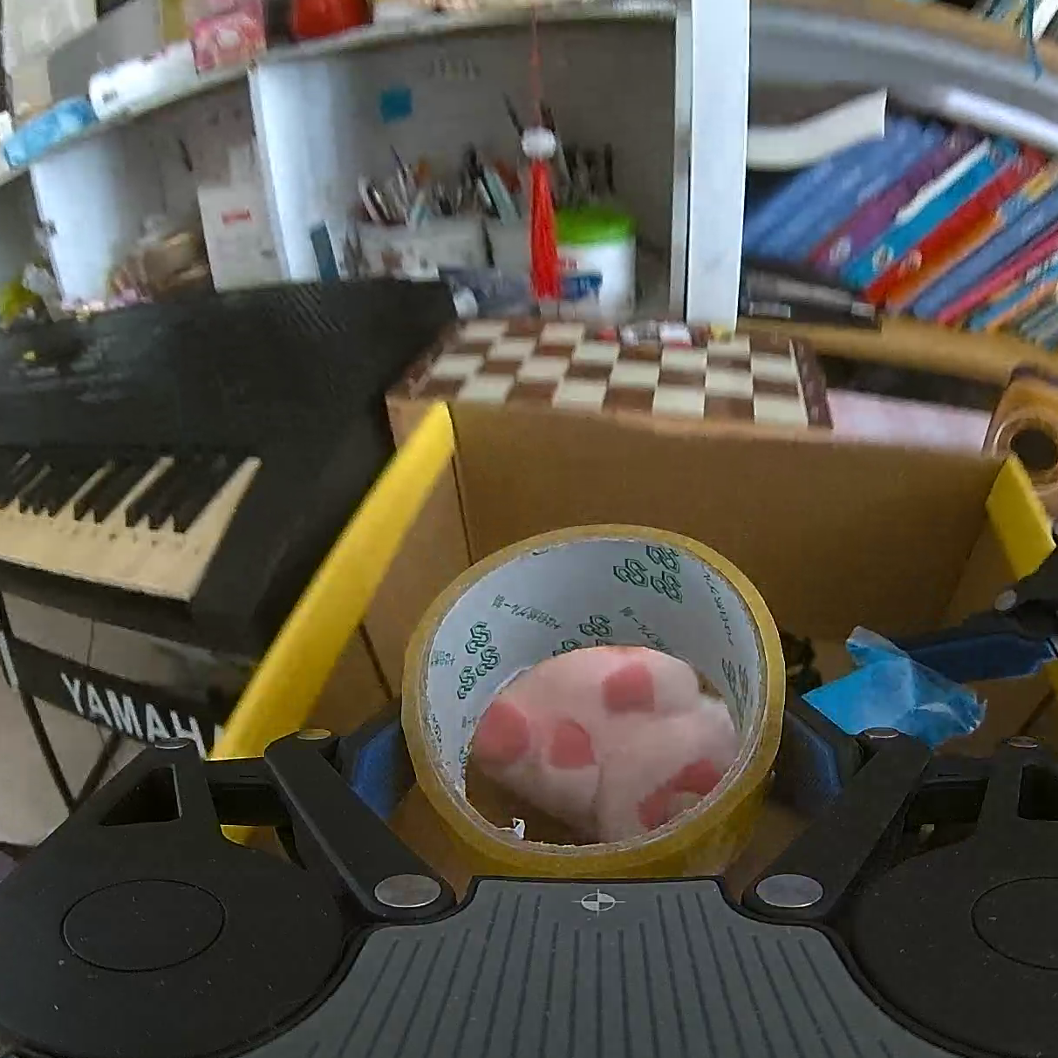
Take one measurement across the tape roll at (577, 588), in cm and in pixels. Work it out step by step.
Real span: about 7.1 cm
Opposite edges: (403, 702), (783, 702)
Span in pixels = 783 - 403 = 380 px
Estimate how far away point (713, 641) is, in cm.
14.4
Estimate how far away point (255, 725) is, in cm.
14.4
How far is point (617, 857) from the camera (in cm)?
9.7
